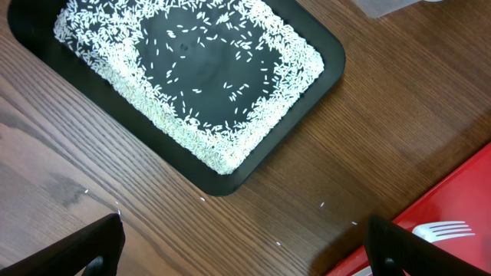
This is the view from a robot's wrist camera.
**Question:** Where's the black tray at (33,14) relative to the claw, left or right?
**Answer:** left

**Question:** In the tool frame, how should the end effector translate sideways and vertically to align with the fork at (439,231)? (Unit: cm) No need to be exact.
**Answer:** right: 22 centimetres, then down: 14 centimetres

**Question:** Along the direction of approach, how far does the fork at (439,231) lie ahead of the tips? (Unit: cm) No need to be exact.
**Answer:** 13 centimetres

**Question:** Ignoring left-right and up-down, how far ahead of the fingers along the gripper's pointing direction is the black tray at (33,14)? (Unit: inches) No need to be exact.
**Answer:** 8 inches

